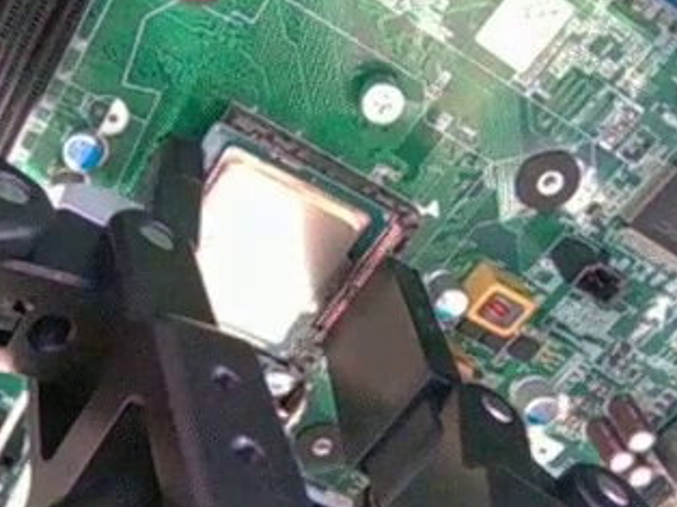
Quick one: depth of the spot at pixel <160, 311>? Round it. 10cm
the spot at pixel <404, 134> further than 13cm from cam Yep
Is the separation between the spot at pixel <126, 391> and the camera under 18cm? Yep
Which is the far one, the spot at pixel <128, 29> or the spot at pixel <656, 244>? The spot at pixel <656, 244>
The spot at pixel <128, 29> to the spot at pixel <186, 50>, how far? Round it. 1cm
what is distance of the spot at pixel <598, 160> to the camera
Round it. 17cm
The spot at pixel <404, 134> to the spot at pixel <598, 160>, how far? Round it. 4cm
